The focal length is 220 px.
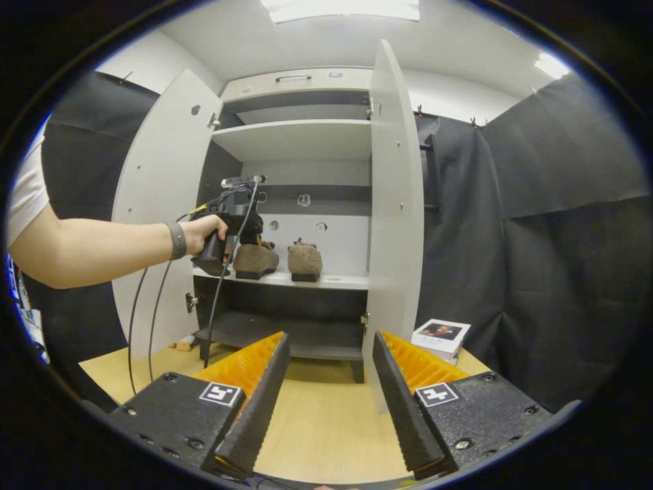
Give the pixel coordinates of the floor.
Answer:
(328,415)

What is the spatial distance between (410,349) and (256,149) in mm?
756

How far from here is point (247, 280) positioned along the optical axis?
1.488ft

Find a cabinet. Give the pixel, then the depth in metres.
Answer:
[301, 139], 0.581 metres

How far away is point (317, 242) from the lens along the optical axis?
742 millimetres

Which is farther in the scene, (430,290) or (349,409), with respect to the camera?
(430,290)

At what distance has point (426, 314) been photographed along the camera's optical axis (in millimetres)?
984

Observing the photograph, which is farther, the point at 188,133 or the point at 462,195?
the point at 462,195

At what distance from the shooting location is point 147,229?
216 mm

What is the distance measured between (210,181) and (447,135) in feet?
3.962

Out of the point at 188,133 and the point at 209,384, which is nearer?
the point at 209,384

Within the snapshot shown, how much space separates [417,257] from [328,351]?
1.166ft

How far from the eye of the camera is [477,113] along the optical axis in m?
0.901

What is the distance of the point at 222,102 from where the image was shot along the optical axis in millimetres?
493

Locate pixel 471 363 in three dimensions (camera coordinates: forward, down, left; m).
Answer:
(0.468, 0.415, -0.454)

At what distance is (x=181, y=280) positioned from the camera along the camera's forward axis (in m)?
0.448

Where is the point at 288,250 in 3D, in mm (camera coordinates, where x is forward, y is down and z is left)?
(456, 14, 80)

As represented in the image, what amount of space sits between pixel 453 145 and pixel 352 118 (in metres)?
0.686

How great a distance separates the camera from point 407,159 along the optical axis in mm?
226
